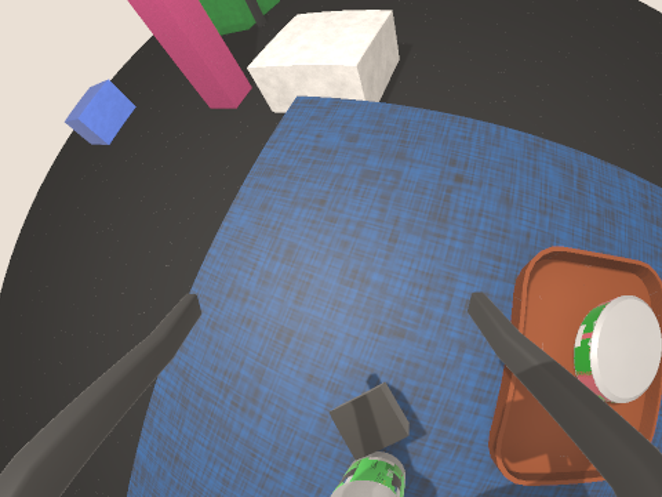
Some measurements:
> Is the can located at (618, 349) farther from the camera than the tray located at (556, 330)? Answer yes or no.
no
> Is the cube located at (370, 421) farther from the camera than point (366, 134)? Answer yes or no.
no
> Is point (466, 166) farther from the camera than point (126, 109)? Answer yes or no.
no
> Is point (218, 303) farther from the camera than point (528, 69)? Answer yes or no.
no
> Is point (142, 485) farther from the camera than point (338, 416)? Answer yes or no.
yes
> Estimate how far the tray located at (556, 330) lies from the can located at (618, 349) in the physical scene.
Close to 58 millimetres.
